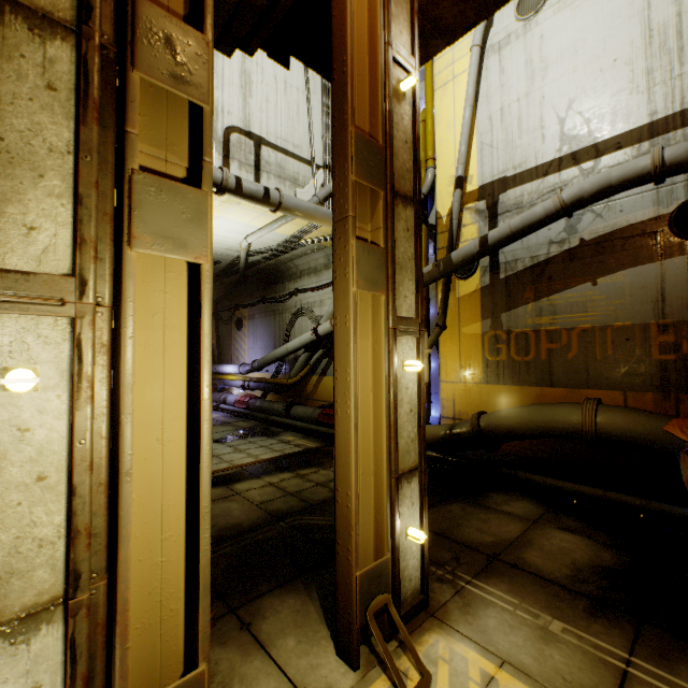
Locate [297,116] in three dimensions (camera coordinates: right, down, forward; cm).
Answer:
(-136, -661, 1001)

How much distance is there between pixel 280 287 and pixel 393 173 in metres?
14.1

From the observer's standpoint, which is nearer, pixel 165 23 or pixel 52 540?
pixel 52 540

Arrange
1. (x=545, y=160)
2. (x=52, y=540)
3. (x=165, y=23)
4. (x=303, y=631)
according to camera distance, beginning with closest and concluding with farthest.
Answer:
(x=52, y=540) < (x=165, y=23) < (x=303, y=631) < (x=545, y=160)

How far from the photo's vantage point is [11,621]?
1.62 metres

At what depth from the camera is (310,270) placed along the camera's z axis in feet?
50.2

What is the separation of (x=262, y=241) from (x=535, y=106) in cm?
927

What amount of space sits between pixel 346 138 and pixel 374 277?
4.28 feet

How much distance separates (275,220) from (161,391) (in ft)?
31.8

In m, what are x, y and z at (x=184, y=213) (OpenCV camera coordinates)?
(-0.99, -0.81, 2.13)

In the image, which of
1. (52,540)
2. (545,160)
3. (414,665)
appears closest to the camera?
(52,540)

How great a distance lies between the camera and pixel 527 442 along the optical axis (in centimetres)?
854

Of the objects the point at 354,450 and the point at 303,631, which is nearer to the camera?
the point at 354,450

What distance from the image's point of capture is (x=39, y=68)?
5.78 ft

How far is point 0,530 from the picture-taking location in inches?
63.2

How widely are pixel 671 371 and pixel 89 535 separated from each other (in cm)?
908

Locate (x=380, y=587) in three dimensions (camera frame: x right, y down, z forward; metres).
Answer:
(0.33, 2.25, 3.18)

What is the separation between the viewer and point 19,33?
5.63 feet

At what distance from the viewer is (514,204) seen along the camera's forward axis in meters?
8.88

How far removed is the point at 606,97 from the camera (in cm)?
749

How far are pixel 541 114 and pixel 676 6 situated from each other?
2.57m

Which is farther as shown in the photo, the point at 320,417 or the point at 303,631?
the point at 320,417

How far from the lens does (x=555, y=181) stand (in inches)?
323
